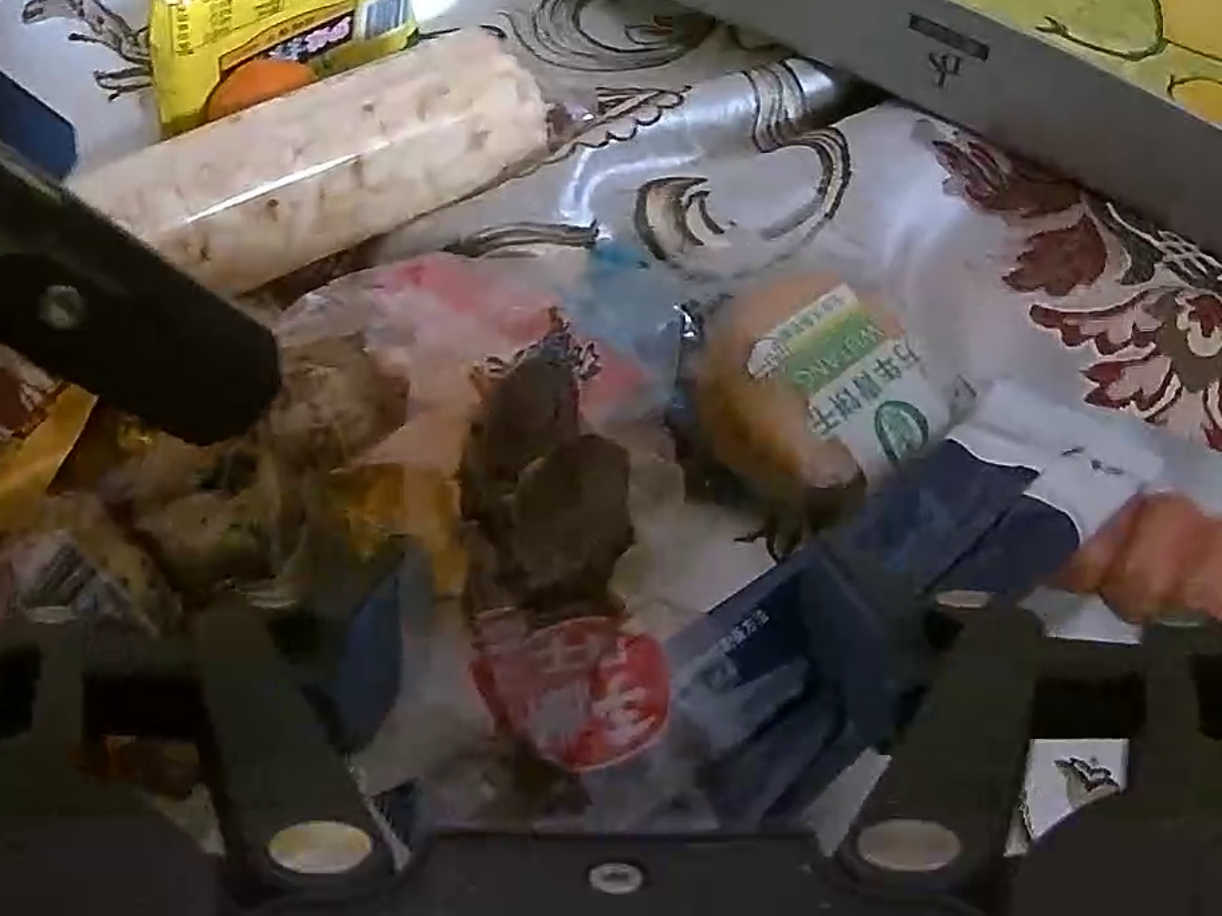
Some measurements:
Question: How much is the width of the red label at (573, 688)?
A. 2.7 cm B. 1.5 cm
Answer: A.

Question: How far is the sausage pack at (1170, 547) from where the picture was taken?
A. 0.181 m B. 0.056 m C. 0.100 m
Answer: A.

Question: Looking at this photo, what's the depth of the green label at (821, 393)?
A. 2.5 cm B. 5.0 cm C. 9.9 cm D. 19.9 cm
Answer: D.

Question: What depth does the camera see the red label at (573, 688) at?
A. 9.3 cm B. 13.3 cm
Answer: B.

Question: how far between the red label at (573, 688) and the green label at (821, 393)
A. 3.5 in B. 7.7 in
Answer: A.

